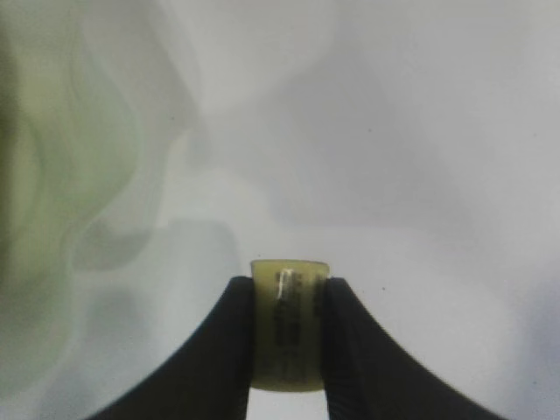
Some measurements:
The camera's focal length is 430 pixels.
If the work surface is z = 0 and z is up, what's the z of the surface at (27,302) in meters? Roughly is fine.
0.00 m.
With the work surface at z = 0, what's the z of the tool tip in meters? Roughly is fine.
0.07 m.
